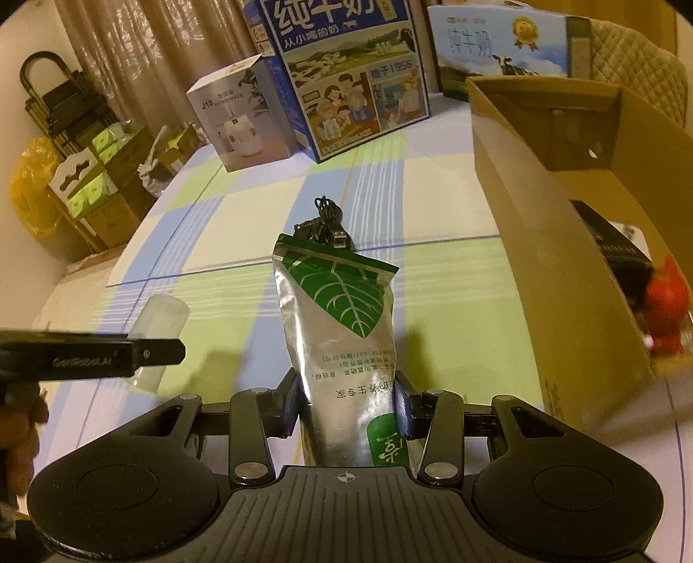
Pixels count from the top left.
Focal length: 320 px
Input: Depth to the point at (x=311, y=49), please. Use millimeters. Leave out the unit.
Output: 337
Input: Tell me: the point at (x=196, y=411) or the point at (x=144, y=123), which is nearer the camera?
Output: point at (x=196, y=411)
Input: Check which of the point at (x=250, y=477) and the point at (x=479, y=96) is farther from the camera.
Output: point at (x=479, y=96)
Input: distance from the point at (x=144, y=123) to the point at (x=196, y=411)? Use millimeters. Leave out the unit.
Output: 1999
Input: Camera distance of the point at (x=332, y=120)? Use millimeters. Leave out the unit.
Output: 425
